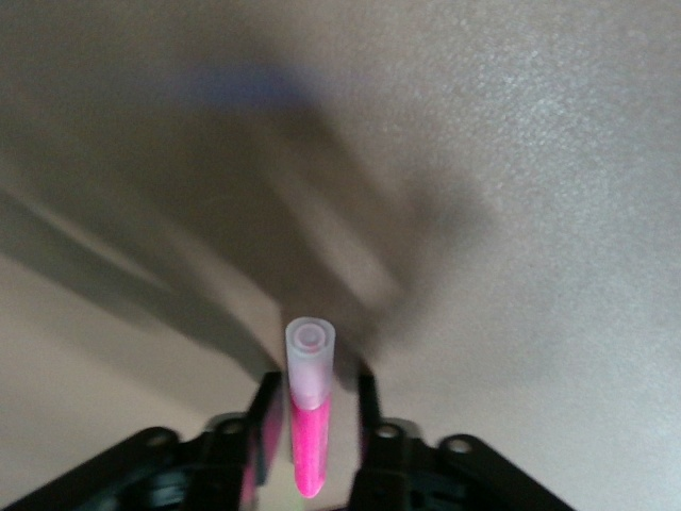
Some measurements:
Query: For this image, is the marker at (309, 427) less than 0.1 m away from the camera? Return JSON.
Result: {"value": false}
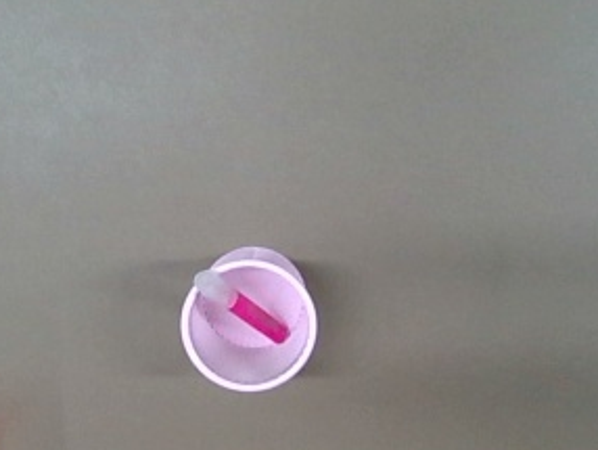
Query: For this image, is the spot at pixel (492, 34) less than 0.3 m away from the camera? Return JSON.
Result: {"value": false}
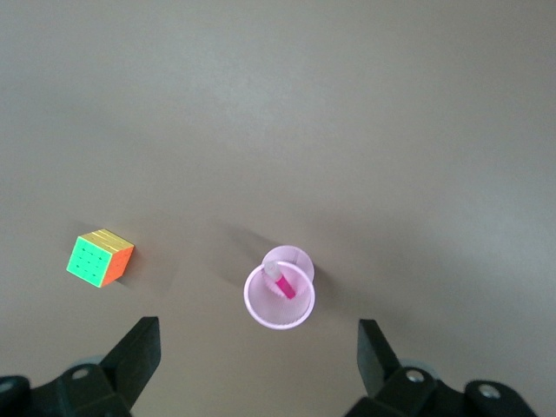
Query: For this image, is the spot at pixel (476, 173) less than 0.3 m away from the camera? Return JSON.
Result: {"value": false}
